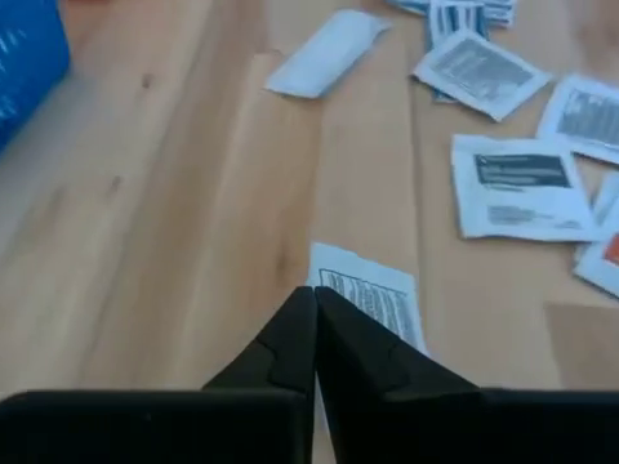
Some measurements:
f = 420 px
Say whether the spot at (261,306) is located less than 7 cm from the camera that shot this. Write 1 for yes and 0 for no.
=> 0
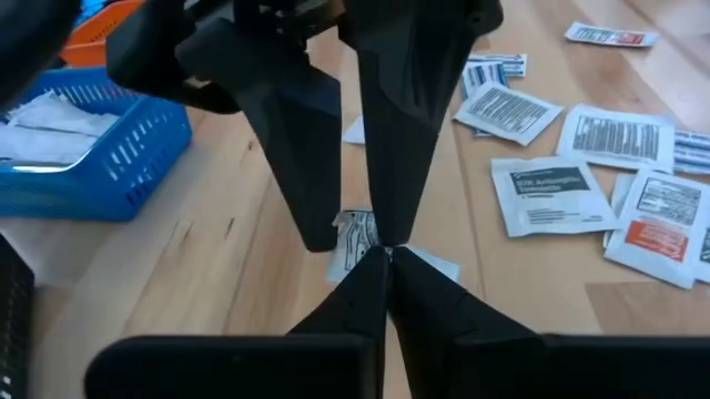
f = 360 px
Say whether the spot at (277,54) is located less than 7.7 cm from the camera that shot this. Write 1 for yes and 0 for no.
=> 0
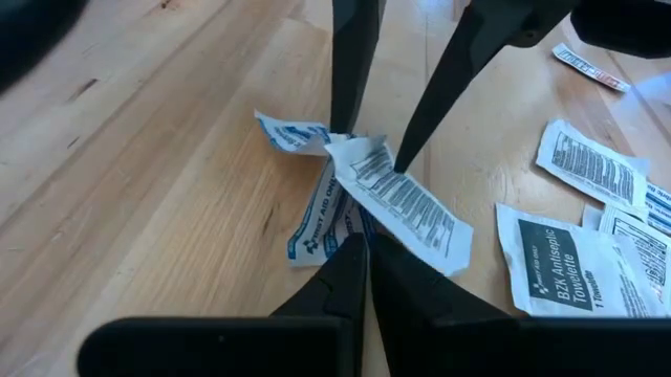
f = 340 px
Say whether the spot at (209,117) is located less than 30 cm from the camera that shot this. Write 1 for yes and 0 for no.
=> 1
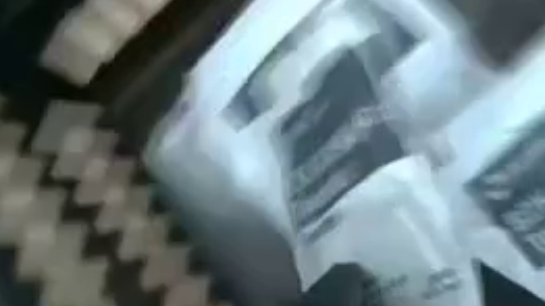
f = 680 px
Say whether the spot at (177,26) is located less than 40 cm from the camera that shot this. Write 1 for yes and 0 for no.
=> 1
